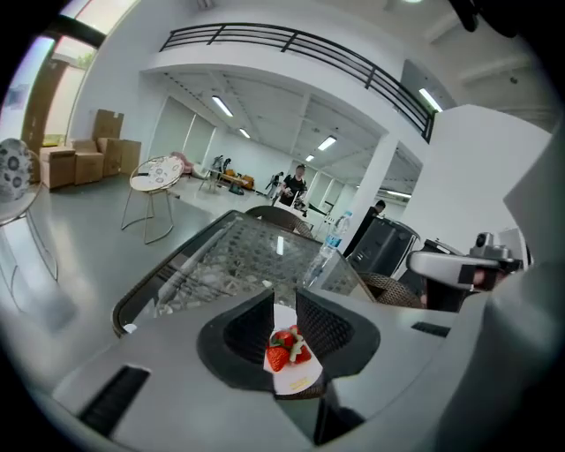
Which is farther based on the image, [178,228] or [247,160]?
[247,160]

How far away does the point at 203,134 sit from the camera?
4.411 meters

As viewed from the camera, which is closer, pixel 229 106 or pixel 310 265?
pixel 310 265

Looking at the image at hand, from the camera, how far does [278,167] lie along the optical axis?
5.305 meters

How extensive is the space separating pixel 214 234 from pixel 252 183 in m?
5.497

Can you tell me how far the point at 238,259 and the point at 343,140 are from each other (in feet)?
12.629

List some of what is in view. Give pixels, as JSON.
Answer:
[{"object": "strawberries", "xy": [282, 351]}, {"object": "plate", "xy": [290, 373]}]

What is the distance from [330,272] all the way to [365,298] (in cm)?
15.7

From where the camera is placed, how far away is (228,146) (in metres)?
5.028

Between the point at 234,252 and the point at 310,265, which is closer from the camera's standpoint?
the point at 234,252

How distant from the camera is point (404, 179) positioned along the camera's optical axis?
2.886 metres

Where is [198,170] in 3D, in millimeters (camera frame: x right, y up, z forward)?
(-3381, 2149, 4553)

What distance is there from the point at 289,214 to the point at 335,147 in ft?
12.190

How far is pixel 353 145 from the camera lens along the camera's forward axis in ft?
9.556

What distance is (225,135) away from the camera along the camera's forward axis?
4.873 meters

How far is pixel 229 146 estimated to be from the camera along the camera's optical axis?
197.53 inches

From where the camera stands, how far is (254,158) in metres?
5.192

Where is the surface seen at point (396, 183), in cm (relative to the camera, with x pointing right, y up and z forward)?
(361.7, 133.2, 339.2)
